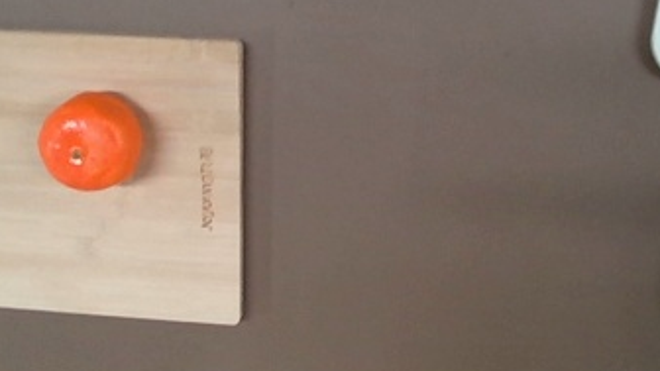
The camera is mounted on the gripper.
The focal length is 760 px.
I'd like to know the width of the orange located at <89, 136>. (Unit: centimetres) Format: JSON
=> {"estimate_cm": 7.3}
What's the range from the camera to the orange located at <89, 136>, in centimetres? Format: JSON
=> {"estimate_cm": 54.8}
